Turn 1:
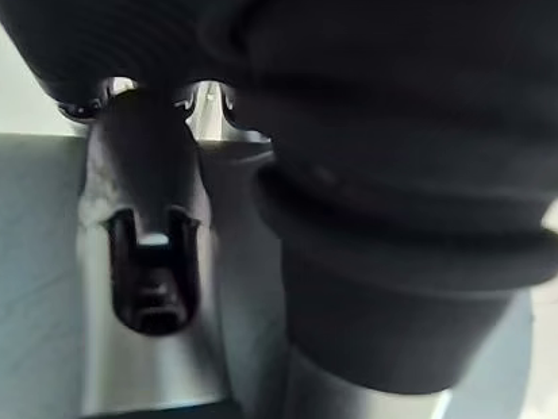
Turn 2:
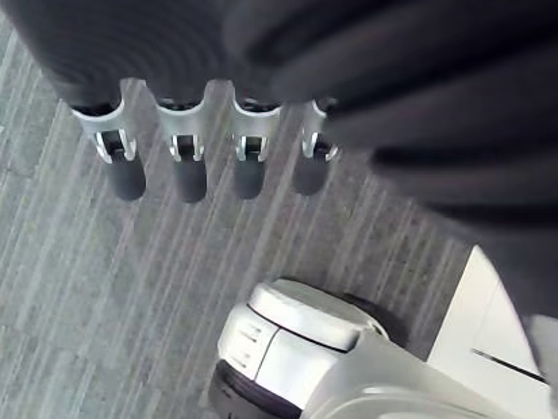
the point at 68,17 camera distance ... 7.6 cm.
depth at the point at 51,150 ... 56.4 cm.
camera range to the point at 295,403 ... 25.7 cm.
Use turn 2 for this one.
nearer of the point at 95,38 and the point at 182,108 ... The point at 95,38.
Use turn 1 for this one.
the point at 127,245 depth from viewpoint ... 7.4 cm.
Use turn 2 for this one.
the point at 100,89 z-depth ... 10.4 cm.
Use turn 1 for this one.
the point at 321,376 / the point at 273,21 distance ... 5.7 cm.
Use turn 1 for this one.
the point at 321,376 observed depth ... 7.1 cm.
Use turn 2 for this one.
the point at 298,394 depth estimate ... 25.7 cm.
